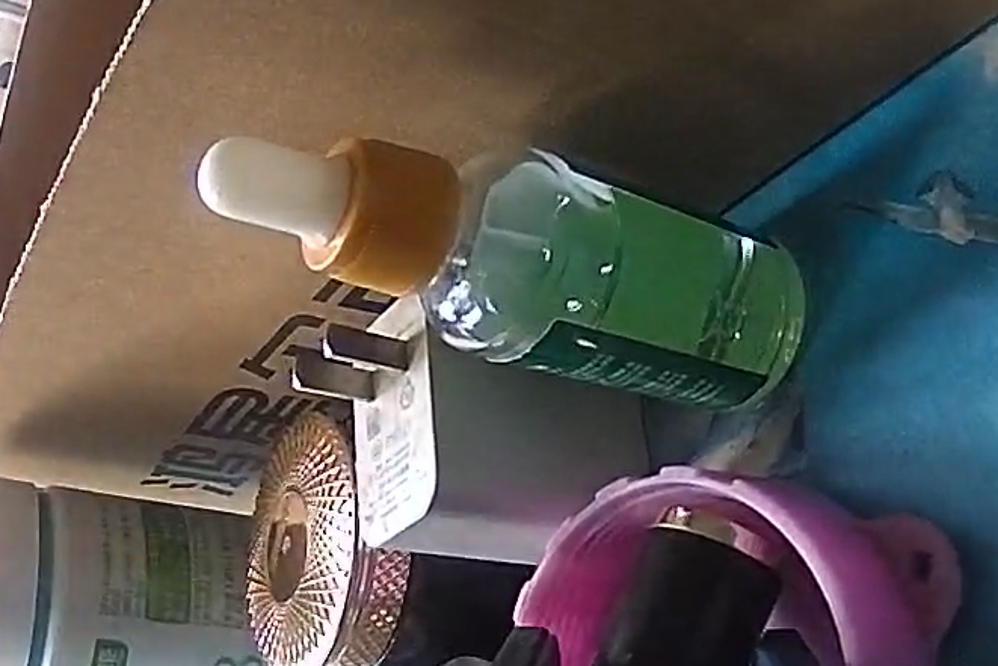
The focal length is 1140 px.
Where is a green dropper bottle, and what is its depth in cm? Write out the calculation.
Location: (545, 268)
Edge pixels: (465, 349), (539, 151)
Size in the image = sqrt((539 - 465)**2 + (349 - 151)**2) = 211 px
Physical size ~ 3.1 cm
Distance from the camera = focal length * physical size / size in the image = 1140 * 3.1 / 211 = 16.7 cm
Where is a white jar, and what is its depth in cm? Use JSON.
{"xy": [118, 601], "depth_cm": 24.1}
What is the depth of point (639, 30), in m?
0.16
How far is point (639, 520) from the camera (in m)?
0.18
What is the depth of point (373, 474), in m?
0.20
